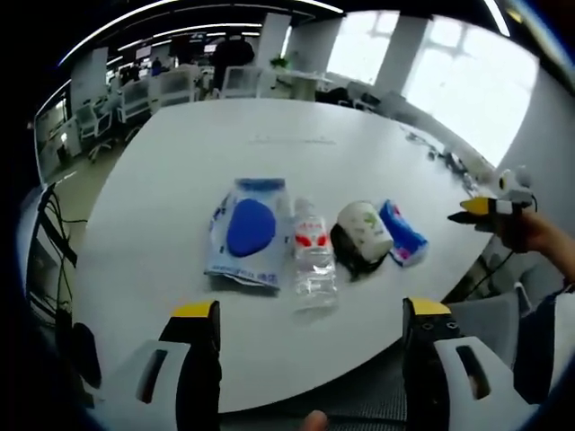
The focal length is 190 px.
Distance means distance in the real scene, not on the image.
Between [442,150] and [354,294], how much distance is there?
1.540m

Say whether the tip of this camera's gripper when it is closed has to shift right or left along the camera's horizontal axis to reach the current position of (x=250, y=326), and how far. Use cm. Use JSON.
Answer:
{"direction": "left", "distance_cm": 6.8}

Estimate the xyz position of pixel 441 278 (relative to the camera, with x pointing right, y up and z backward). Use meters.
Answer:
(0.287, -0.122, -0.319)

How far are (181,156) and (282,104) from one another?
66.4 cm

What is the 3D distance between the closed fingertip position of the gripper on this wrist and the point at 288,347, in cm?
12.8

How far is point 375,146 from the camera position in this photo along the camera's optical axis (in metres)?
0.703

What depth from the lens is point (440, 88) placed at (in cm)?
155.6

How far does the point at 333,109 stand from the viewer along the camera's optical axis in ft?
3.311

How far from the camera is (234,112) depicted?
0.665 metres

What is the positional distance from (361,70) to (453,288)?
151.72 inches

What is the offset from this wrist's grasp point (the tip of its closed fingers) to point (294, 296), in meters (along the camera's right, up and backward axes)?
(-0.014, -0.051, -0.120)

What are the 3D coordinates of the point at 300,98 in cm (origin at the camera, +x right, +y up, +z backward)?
(-11.1, 225.2, -296.6)

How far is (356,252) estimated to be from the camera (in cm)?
28.9

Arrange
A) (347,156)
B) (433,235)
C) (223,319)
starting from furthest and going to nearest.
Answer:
(347,156) > (433,235) > (223,319)

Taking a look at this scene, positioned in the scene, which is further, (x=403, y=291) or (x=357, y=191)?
(x=357, y=191)

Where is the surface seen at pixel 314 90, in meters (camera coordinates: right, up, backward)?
(0.120, 2.145, -2.584)

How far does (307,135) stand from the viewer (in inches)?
24.19

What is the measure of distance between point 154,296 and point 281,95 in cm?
425.9

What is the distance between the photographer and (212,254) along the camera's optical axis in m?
0.249

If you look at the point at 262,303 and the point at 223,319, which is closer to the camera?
the point at 223,319

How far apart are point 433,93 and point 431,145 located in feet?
4.705

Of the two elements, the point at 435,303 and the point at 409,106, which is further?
the point at 409,106

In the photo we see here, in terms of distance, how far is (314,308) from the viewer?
0.786 ft

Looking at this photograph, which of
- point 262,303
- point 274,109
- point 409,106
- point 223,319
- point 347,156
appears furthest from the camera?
point 409,106

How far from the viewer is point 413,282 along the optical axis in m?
0.301

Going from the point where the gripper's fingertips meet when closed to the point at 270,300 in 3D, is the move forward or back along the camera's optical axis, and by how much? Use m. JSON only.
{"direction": "forward", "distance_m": 0.110}

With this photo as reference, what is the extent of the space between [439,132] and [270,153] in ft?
8.089
